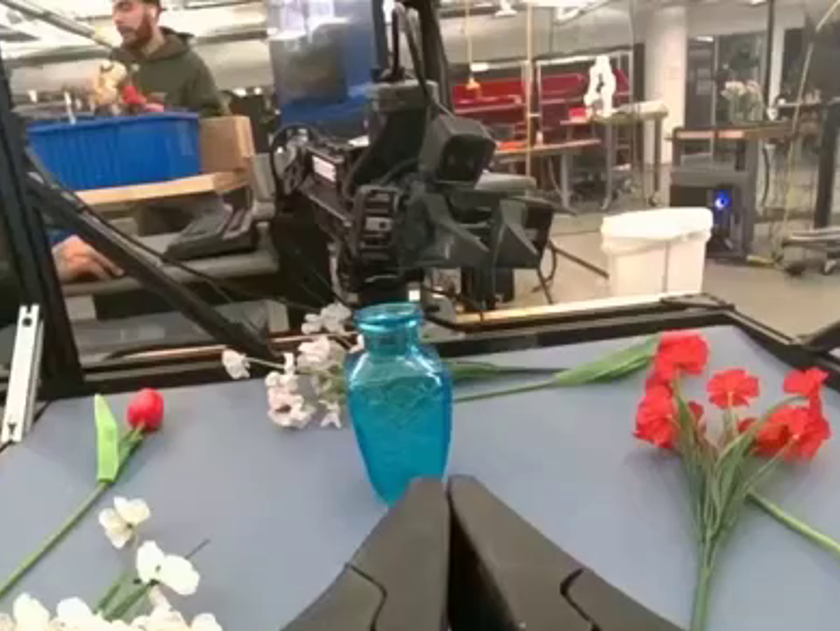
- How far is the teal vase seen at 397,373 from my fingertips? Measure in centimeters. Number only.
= 33.5
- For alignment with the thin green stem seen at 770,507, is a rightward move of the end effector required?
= Yes.
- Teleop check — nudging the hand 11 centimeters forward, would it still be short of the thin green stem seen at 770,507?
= Yes.
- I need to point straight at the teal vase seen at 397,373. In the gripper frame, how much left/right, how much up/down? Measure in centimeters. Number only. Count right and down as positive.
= -0.1, 9.0
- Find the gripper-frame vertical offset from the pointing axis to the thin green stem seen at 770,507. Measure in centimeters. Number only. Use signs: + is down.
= 14.5
